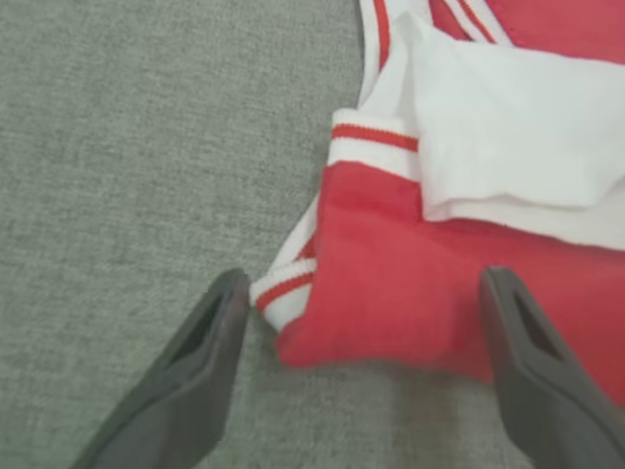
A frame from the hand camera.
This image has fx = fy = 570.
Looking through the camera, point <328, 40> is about 17.8cm away.
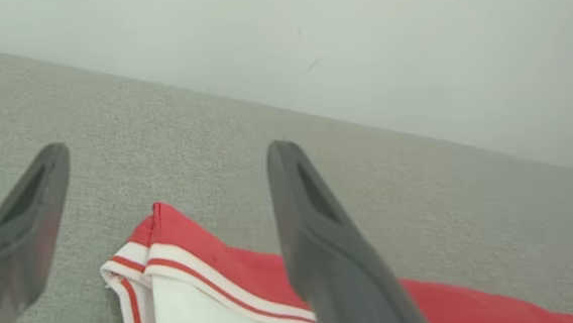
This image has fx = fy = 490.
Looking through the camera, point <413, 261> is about 32.5cm away.
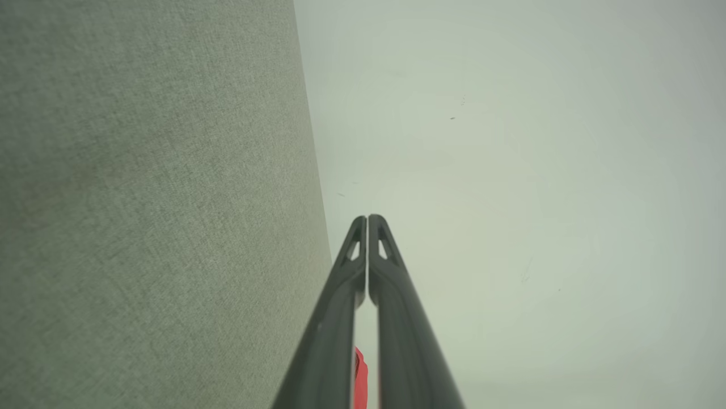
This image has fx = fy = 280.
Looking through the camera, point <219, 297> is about 20.8cm away.
